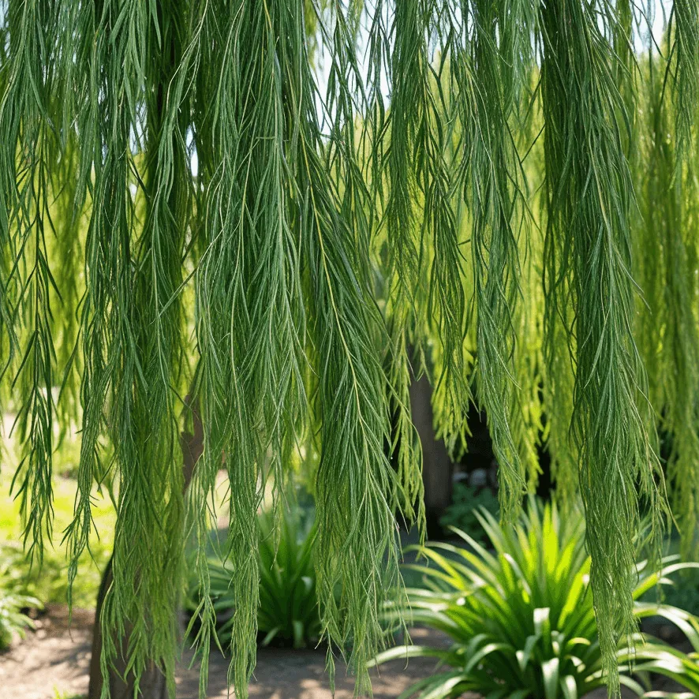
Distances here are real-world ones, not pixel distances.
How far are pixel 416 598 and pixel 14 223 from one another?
3.87m

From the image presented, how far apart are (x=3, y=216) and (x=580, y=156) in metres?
0.95

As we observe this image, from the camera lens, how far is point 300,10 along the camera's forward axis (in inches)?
52.6

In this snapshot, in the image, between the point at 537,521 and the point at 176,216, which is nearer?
the point at 176,216

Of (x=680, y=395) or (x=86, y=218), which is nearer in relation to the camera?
(x=86, y=218)

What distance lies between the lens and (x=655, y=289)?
2589mm

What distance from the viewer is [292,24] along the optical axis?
133cm

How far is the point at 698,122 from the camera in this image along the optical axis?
199 centimetres

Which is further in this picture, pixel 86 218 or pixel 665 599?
pixel 665 599

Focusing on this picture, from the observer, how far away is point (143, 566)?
143 centimetres

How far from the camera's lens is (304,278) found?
1372 millimetres

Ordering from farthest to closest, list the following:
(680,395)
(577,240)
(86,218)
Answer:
1. (680,395)
2. (86,218)
3. (577,240)

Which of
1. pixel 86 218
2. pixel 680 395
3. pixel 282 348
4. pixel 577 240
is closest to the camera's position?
pixel 282 348

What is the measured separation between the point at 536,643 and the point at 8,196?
135 inches

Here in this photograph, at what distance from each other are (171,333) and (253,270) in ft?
0.94

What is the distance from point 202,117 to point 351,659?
0.94m

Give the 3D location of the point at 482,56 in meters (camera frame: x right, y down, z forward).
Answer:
(0.22, -0.49, 1.45)

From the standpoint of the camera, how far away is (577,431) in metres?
1.64

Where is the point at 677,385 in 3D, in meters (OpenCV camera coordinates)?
(1.01, 0.11, 2.68)

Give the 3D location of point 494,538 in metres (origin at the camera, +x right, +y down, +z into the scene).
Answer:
(0.75, 0.97, 4.48)

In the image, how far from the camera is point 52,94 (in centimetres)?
143

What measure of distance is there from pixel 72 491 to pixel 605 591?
7926 mm

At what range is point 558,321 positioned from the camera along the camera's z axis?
1.66 metres
